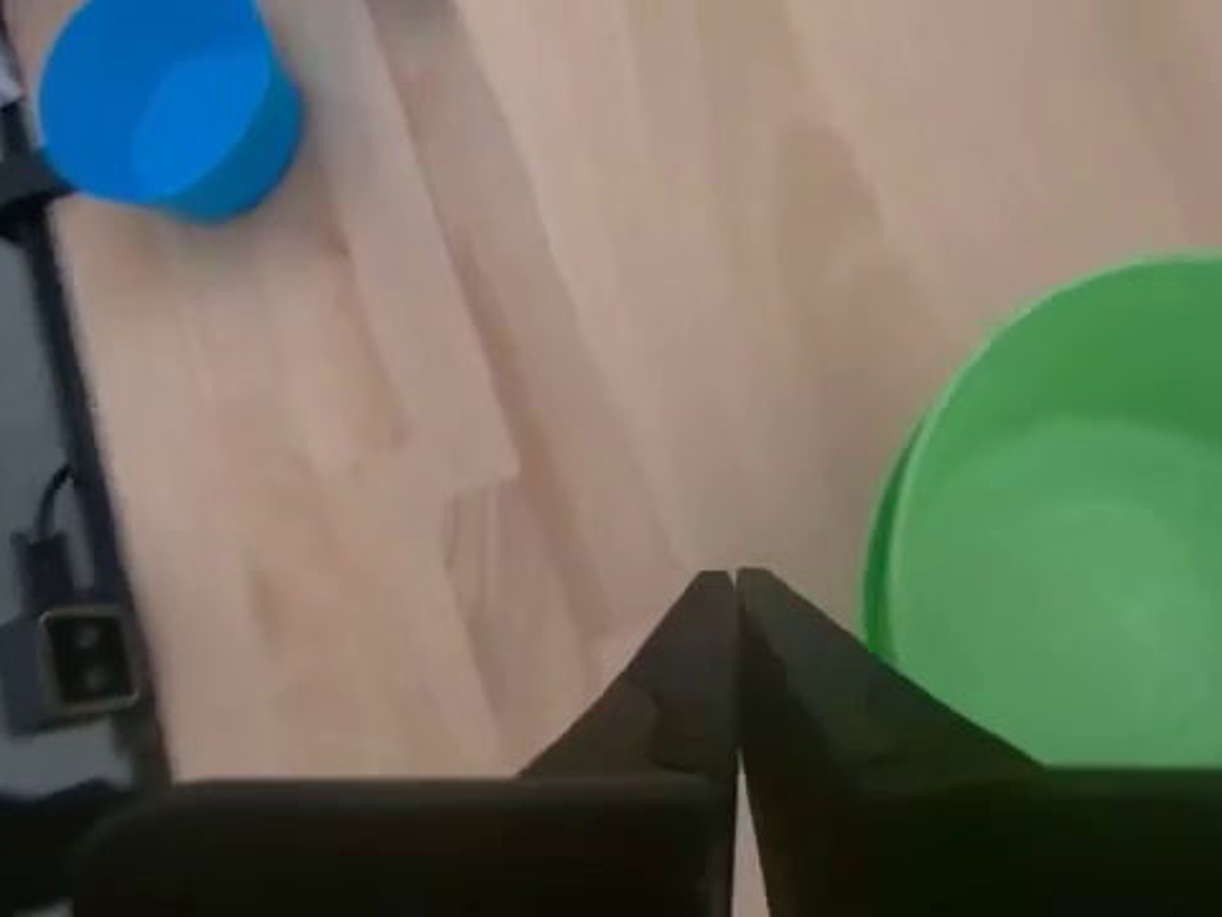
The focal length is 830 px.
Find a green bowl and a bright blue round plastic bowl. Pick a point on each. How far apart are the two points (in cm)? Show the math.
Green bowl: at (1169, 584), depth ≈ 15.0 cm
Bright blue round plastic bowl: at (169, 100), depth ≈ 41.5 cm
Difference across the image ≈ 39.9 cm
Depth difference = 41.5 - 15.0 = 26.5 cm
Total distance = sqrt(difference across the image^2 + depth difference^2) = sqrt(39.9^2 + 26.5^2) = 47.9 cm
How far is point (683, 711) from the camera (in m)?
0.067
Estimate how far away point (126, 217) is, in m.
0.416
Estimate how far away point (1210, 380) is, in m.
0.145
